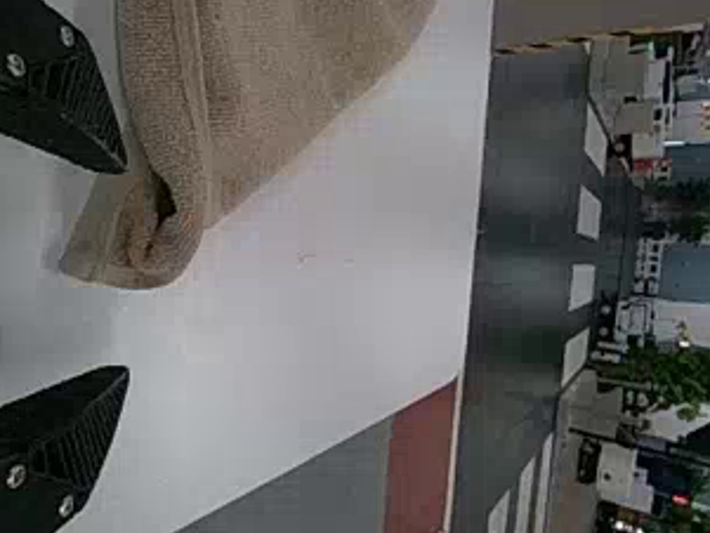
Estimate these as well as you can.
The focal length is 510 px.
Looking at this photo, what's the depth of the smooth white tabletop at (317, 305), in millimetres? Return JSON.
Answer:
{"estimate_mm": 342}
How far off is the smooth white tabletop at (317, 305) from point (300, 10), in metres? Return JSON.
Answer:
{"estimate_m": 0.18}
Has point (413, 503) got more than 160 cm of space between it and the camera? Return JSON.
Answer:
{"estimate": true}
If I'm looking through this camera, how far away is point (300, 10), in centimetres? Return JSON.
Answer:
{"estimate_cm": 28}
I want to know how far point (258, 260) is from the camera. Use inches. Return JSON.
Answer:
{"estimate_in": 11}
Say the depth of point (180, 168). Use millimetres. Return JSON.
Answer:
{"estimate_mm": 211}
